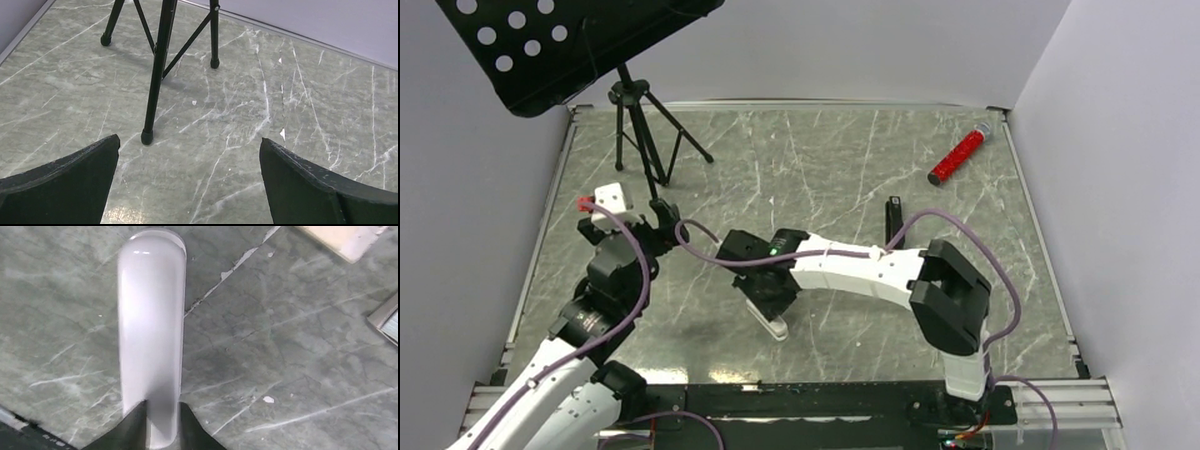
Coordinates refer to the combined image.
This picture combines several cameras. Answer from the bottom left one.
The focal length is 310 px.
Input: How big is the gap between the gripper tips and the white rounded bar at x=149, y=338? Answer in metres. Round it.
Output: Roughly 0.04 metres.
